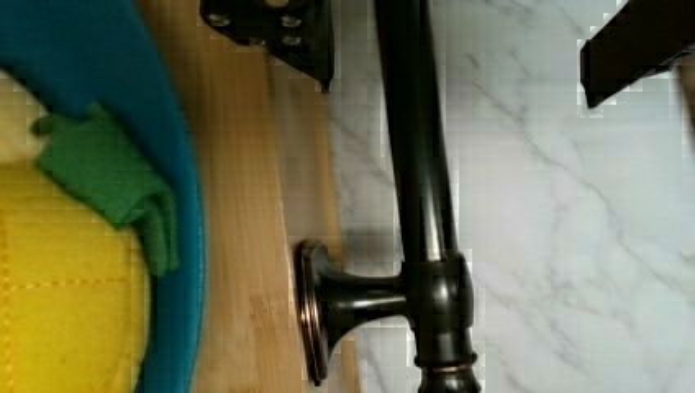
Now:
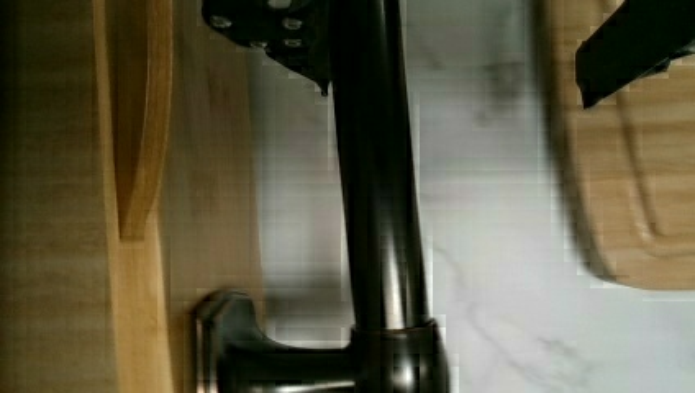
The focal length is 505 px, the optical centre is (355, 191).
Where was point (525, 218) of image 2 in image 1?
[663, 157]
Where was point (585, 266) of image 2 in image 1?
out of view
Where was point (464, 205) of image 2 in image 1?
[610, 148]
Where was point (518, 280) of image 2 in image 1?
[658, 209]
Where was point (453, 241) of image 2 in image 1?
[601, 179]
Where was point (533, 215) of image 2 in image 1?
[670, 154]
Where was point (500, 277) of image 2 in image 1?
[642, 207]
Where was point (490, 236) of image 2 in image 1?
[633, 173]
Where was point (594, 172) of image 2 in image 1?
out of view
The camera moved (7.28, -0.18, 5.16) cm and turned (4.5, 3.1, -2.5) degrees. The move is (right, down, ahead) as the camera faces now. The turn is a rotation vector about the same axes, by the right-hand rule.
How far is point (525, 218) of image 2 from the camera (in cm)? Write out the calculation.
Match in image 1: (663, 157)
Lens distortion: small
With the camera's turn undone = (663, 157) rotated by (-4.5, -3.1, 2.5) degrees = (627, 210)
Disparity in x = 627 − 525 = 102 px
Pixels from centre = 627 − 355 = 272 px
Depth = (focal length × move right − pixels from centre × move ahead) / disparity = (505 × 7.28 − 272 × 5.16) / 102 = (3676.4 − 1403.52) / 102 = 2272.88 / 102 = 22.3 cm
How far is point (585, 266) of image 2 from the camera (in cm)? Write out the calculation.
Match in image 1: out of view, so can't triangulate
Estimated depth ≈ 22.4 cm
